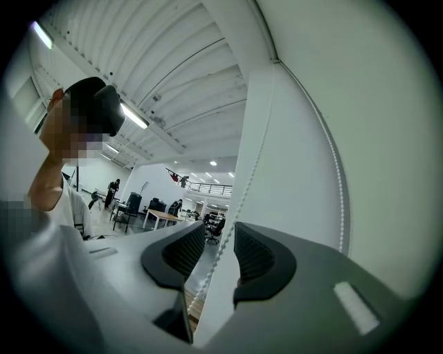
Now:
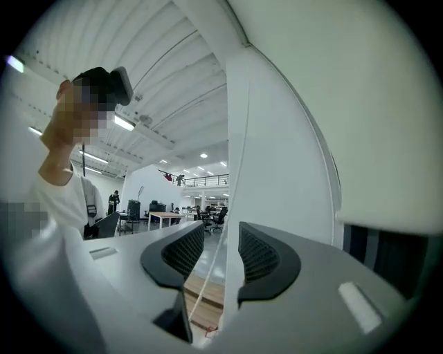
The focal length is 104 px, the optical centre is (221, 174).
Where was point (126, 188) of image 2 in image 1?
[131, 180]
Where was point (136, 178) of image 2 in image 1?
[143, 172]
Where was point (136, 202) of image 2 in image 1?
[137, 196]
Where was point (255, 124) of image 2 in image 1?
[268, 187]
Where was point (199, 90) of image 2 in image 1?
[217, 101]
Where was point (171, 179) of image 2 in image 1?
[177, 180]
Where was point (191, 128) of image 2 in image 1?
[204, 137]
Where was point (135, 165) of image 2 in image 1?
[144, 160]
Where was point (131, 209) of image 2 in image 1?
[131, 201]
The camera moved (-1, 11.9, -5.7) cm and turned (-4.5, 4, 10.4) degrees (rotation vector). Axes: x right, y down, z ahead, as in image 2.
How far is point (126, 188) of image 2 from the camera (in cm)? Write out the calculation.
In image 1: (131, 180)
Lens distortion: too large to triangulate
Depth by eye ≈ 329.3 cm
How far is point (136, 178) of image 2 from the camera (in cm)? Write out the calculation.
In image 1: (143, 172)
Lens distortion: too large to triangulate
Depth by eye ≈ 356.7 cm
